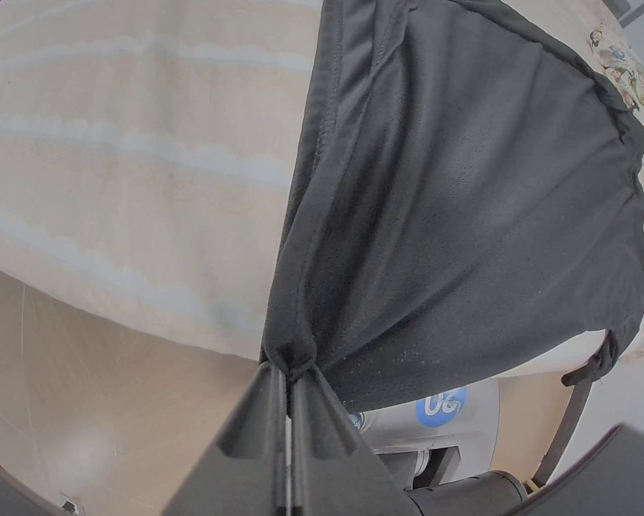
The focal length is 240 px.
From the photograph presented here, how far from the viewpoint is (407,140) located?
131 millimetres

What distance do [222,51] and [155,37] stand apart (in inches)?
2.38

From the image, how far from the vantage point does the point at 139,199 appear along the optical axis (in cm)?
10.7

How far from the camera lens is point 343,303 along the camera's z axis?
0.123 meters

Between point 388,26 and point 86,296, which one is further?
point 388,26

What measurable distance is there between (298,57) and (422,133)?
92 millimetres

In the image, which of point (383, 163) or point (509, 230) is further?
point (509, 230)

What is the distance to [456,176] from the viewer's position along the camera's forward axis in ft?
0.460

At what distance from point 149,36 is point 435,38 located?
0.713ft

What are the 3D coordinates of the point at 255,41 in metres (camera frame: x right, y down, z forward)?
(-0.040, -0.144, 0.120)

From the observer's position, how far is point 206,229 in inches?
4.52

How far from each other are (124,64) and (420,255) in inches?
9.25

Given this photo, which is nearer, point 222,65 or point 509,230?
point 222,65

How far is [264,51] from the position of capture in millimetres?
120

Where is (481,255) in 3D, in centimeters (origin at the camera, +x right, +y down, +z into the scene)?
(10.5, 0.0, 14.6)

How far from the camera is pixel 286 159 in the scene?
0.122 metres

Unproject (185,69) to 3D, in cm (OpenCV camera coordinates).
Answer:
(-8.3, -12.0, 11.1)

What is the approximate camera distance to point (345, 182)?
0.121m

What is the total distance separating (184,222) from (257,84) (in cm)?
9.3

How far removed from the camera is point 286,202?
12.2cm

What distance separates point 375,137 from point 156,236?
0.433 feet
